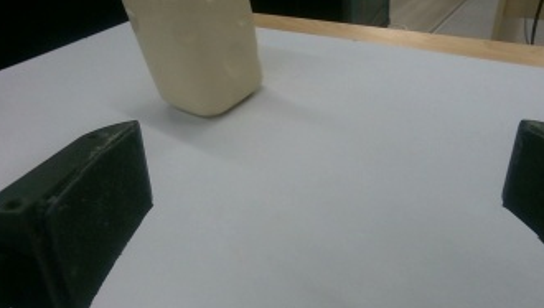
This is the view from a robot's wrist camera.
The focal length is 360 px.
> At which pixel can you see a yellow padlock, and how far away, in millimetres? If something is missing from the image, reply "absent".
absent
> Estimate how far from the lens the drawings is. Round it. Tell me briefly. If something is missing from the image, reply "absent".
absent
